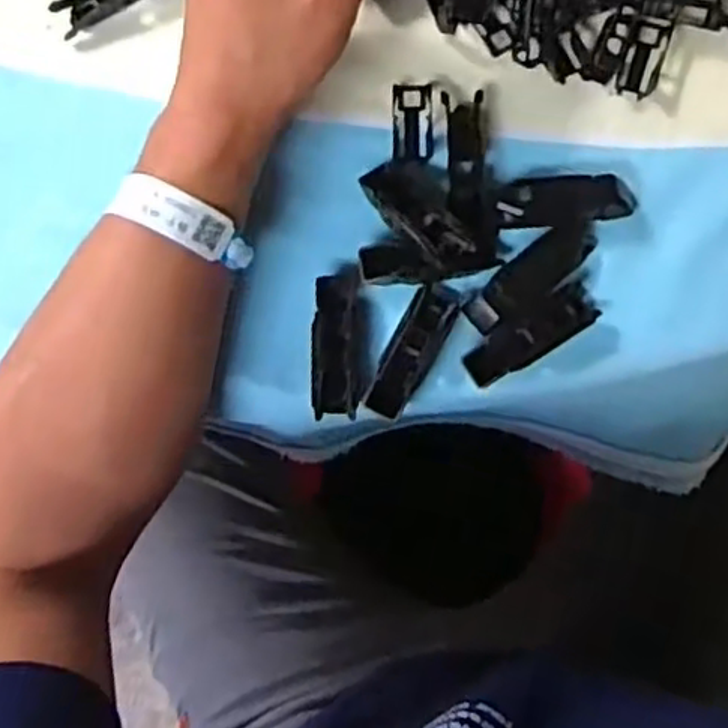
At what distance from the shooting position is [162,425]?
1.284 feet

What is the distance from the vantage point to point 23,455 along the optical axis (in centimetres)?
37.0

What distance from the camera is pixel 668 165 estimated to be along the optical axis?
441 mm

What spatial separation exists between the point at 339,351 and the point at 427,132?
118mm

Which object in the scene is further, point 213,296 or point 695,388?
point 695,388

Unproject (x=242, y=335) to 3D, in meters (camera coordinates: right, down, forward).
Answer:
(-0.060, -0.014, 0.441)

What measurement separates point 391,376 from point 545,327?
76 millimetres

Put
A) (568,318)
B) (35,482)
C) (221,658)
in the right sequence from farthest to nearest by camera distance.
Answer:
(221,658) > (568,318) > (35,482)

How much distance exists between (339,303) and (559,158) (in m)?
0.130

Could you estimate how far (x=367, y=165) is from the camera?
438 mm

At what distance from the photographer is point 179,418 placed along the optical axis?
0.399 metres

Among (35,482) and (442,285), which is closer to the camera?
(35,482)

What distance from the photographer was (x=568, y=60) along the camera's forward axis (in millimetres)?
447

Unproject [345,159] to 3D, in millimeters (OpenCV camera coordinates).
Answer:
(-9, -100, 438)

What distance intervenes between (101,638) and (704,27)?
406 millimetres

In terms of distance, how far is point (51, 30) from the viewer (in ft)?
1.511

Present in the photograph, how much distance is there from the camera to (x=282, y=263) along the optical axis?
1.447 ft

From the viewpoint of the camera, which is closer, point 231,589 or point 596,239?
point 596,239

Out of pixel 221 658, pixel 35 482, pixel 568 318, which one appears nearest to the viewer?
pixel 35 482

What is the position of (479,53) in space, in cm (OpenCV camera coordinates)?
(5.8, -15.5, 45.0)

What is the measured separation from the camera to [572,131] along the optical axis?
1.459 ft

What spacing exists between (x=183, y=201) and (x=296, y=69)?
0.242ft

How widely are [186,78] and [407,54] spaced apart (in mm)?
118
